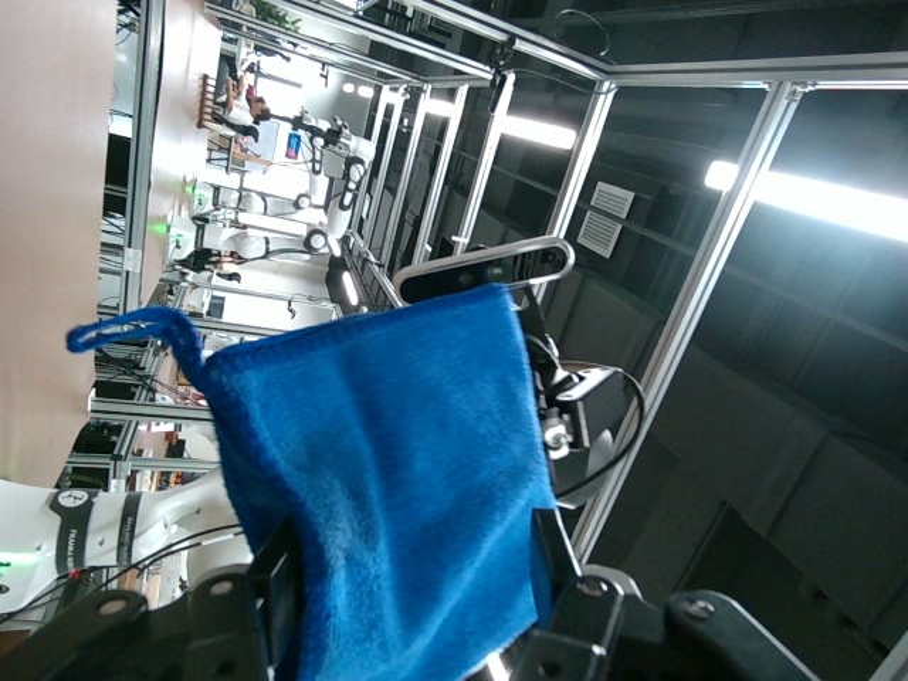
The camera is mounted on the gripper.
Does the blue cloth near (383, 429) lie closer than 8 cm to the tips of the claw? yes
